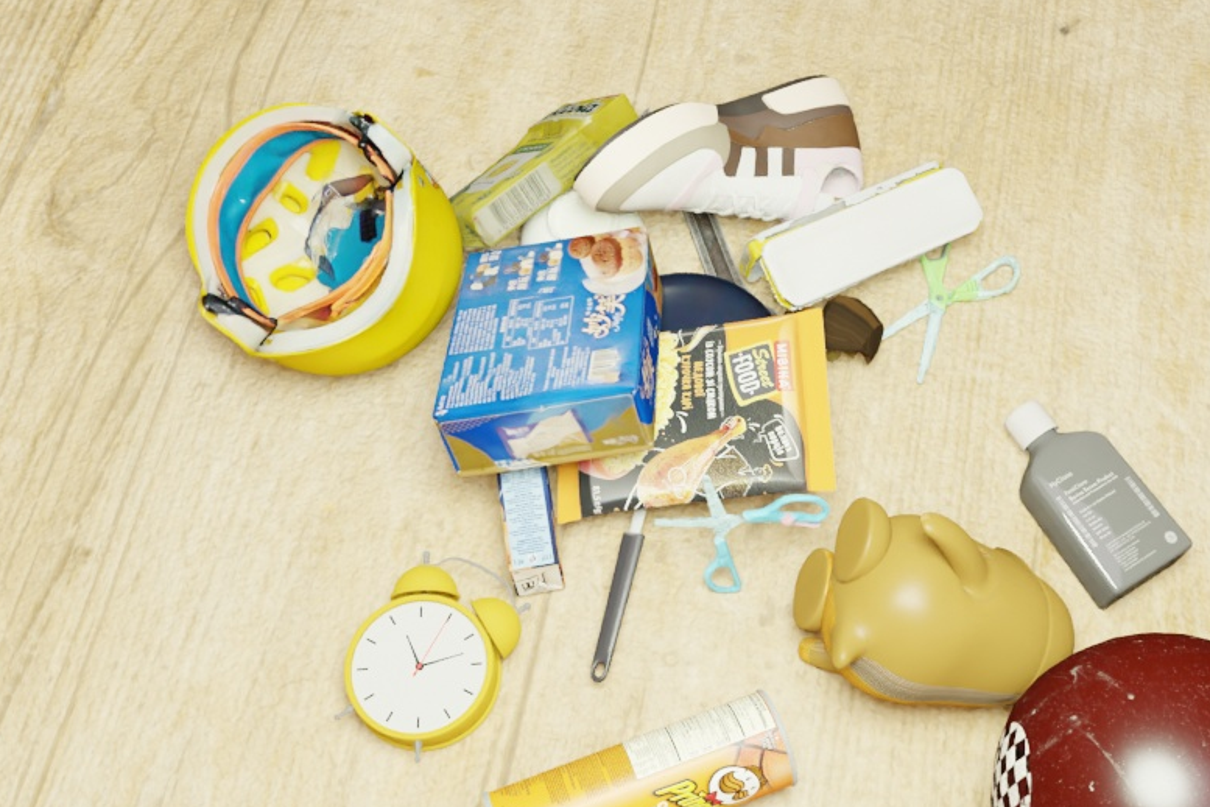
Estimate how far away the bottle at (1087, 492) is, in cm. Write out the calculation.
Edges: (1018, 406), (1149, 579)
True size parallel to the image plane ~ 17.9 cm
Size in pixels = sqrt((1149 - 1018)**2 + (579 - 406)**2) = 217 px
Focal length ~ 1430 px
Distance from the camera = focal length * true size / size in pixels = 1430 * 17.9 / 217 = 118.0 cm
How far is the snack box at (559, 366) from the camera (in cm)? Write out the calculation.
Edges: (546, 242), (545, 465)
True size parallel to the image plane ~ 17.5 cm
Size in pixels = sqrt((546 - 545)**2 + (465 - 242)**2) = 223 px
Distance from the camera = focal length * true size / size in pixels = 1430 * 17.5 / 223 = 112.2 cm
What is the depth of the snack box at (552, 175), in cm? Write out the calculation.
Edges: (463, 244), (628, 99)
True size parallel to the image plane ~ 18.9 cm
Size in pixels = sqrt((628 - 463)**2 + (244 - 99)**2) = 220 px
Distance from the camera = focal length * true size / size in pixels = 1430 * 18.9 / 220 = 122.8 cm
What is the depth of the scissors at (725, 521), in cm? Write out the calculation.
Edges: (710, 590), (822, 497)
True size parallel to the image plane ~ 11.3 cm
Size in pixels = sqrt((822 - 710)**2 + (590 - 497)**2) = 146 px
Distance from the camera = focal length * true size / size in pixels = 1430 * 11.3 / 146 = 110.7 cm
